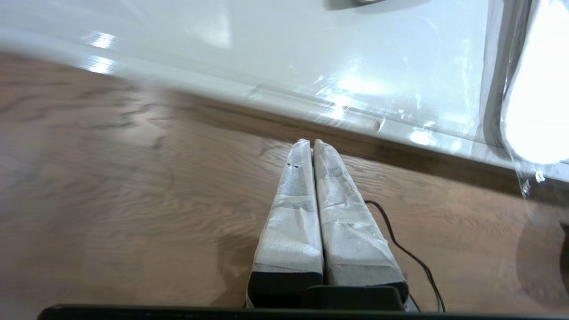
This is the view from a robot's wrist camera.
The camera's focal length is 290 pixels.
Does the camera see the spot at pixel (536, 194) from a shorter distance than the spot at pixel (184, 122)?
A. Yes B. No

B.

Please identify which of the spot at pixel (521, 267) and the spot at pixel (136, 282) is nearest the camera.
A. the spot at pixel (521, 267) B. the spot at pixel (136, 282)

B.

How far does the spot at pixel (431, 277) lie from the point of view of this shot?
A. 1015 millimeters B. 240 millimeters C. 2085 millimeters D. 494 millimeters

A.

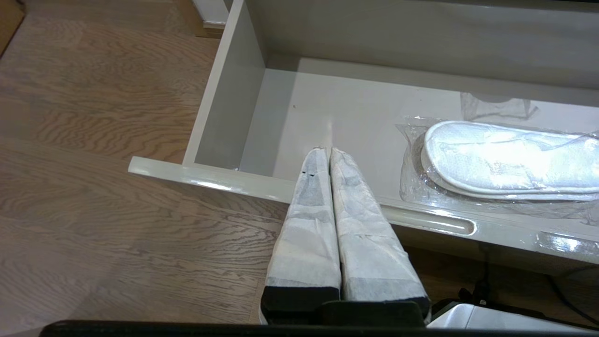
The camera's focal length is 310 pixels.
Does the camera see the spot at pixel (215, 141) from a shorter distance than the spot at pixel (187, 283)?
A. Yes B. No

A.

Please identify which of the spot at pixel (492, 157) and the spot at pixel (367, 107) is nearest the camera.
A. the spot at pixel (492, 157) B. the spot at pixel (367, 107)

A.

How far does the spot at pixel (528, 242) lie from the point of view of this shot?
A. 196 millimeters B. 466 millimeters C. 302 millimeters

C.

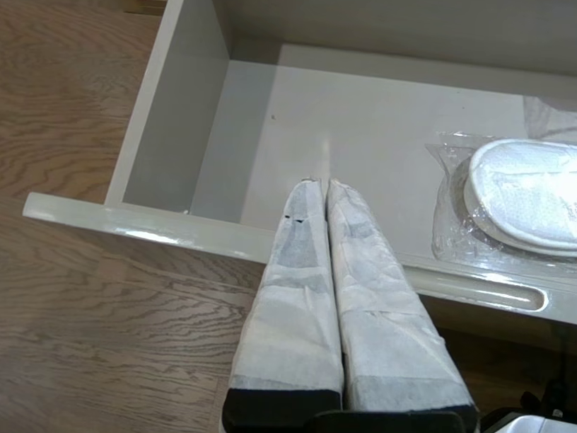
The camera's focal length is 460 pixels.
Does the camera see the spot at pixel (485, 397) from a shorter distance than the spot at pixel (347, 47)?
A. No B. Yes

A.

Please identify which of the spot at pixel (535, 203) and the spot at pixel (105, 66) is nearest the camera.
A. the spot at pixel (105, 66) B. the spot at pixel (535, 203)

B.

How far does the spot at pixel (125, 112) lie from the point of view of this shot?
A. 1036 millimeters B. 1898 millimeters C. 566 millimeters

A.

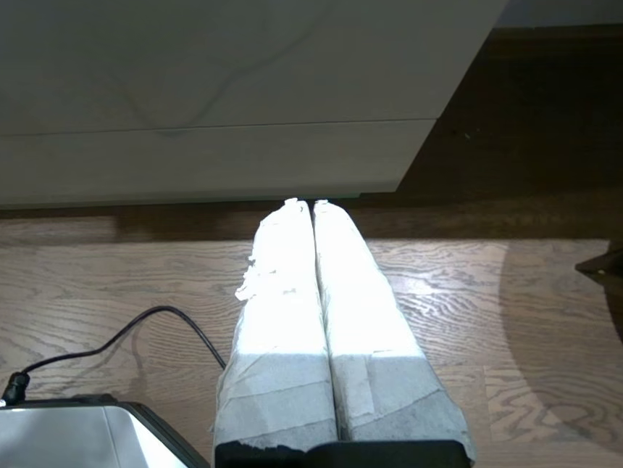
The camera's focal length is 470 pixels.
Does the camera see the spot at pixel (65, 255) from a shorter distance than the spot at pixel (422, 80)?
A. No B. Yes

A.

How far does the spot at pixel (519, 379) lie from the point of view of this shot?
A. 507 millimeters B. 1403 millimeters C. 843 millimeters D. 2334 millimeters

C.

